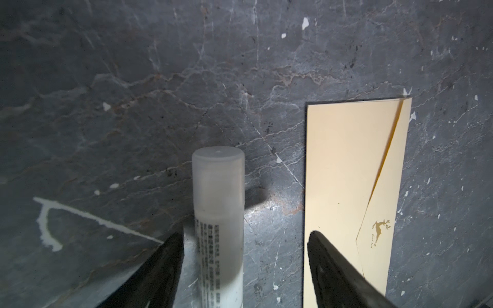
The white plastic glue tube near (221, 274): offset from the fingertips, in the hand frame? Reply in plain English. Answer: Approximately 12 mm to the left, 3 mm down and 12 mm back.
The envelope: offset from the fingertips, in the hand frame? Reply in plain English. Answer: Approximately 87 mm to the right, 36 mm up and 59 mm forward.
